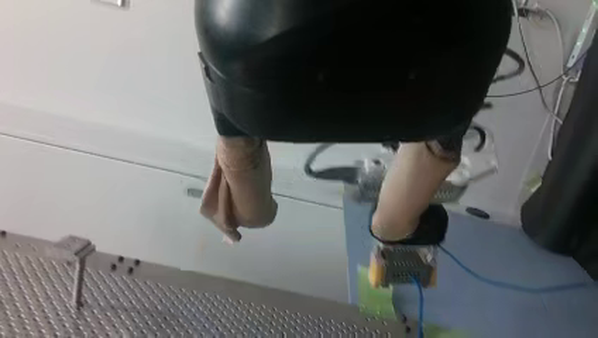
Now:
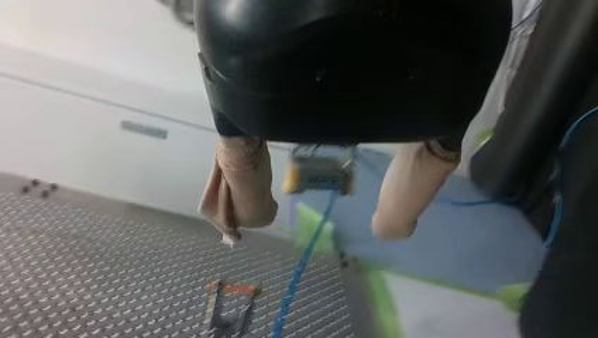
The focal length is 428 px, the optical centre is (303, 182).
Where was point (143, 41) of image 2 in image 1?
[200, 111]
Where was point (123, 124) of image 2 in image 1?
[187, 192]
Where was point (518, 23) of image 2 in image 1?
[564, 71]
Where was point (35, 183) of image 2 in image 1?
[122, 260]
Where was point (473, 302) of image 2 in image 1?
out of view
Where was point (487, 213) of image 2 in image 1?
[544, 266]
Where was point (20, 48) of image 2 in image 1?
[90, 122]
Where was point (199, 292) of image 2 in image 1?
out of view
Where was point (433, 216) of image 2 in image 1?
[490, 272]
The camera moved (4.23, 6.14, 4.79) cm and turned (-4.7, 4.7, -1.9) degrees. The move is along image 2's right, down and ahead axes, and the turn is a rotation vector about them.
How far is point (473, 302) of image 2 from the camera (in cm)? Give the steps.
In image 1: out of view, so can't triangulate
Depth ≈ 75.5 cm
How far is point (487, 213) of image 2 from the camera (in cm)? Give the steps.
In image 1: (544, 266)
Lens distortion: small
Without the rotation = (544, 266) rotated by (4.7, -4.7, 1.9) degrees = (495, 234)
Parallax in y = 234 - 213 = 21 px
Pixels from centre = 234 - 182 = 52 px
Depth = (focal length * move down - pixels from centre * move ahead) / parallax = (428 * 6.14 - 52 * 4.79) / 21 = (2627.92 - 249.08) / 21 = 2378.84 / 21 = 113.3 cm
